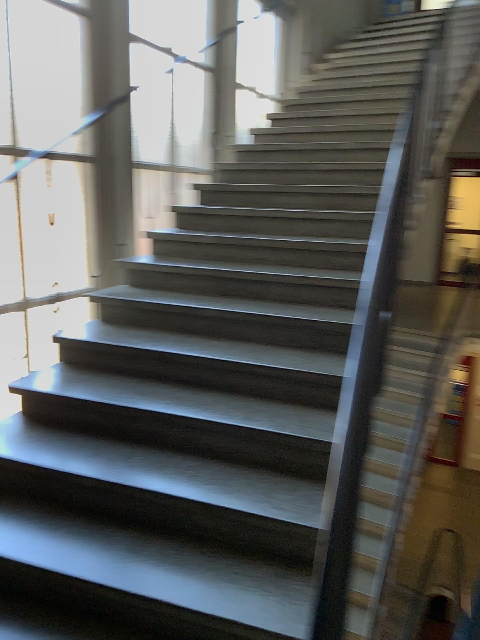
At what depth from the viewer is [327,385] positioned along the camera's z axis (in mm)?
2258

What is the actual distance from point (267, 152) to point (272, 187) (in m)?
0.63

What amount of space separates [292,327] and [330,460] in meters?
1.64

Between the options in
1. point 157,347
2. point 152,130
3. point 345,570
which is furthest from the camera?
point 152,130

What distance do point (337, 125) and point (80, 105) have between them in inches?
82.2

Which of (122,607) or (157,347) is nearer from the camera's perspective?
(122,607)

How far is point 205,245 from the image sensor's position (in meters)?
3.33

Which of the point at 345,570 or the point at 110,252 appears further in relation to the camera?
the point at 110,252

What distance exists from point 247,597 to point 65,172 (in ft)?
8.44

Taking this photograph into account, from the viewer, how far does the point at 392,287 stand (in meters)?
2.30

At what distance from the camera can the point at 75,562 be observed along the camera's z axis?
5.71ft

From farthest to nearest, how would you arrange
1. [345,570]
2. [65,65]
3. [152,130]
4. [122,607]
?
[152,130] > [65,65] > [122,607] > [345,570]

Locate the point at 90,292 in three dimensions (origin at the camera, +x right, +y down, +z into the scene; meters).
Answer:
(-0.81, -0.11, 2.89)

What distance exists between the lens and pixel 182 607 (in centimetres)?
157

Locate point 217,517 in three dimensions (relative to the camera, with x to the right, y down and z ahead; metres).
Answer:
(-0.07, 0.71, 1.85)

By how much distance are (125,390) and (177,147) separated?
2834mm

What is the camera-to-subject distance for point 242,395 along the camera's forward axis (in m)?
2.36

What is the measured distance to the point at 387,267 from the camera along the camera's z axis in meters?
2.34

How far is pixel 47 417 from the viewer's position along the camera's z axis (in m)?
2.37

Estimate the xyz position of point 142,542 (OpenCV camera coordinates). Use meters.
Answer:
(-0.33, 0.80, 1.84)

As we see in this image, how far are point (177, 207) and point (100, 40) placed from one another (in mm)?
1173

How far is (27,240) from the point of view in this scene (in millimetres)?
2748

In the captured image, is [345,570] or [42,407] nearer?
[345,570]
